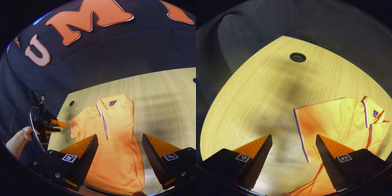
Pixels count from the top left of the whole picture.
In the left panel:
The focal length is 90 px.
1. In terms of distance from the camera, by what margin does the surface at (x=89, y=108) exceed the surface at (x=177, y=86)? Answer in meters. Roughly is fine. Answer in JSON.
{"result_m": 0.21}
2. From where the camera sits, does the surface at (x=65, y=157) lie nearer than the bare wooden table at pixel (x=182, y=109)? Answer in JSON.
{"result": true}
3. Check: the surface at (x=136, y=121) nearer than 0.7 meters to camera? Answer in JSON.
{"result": true}
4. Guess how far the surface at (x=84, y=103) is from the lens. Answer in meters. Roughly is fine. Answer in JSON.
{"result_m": 0.59}
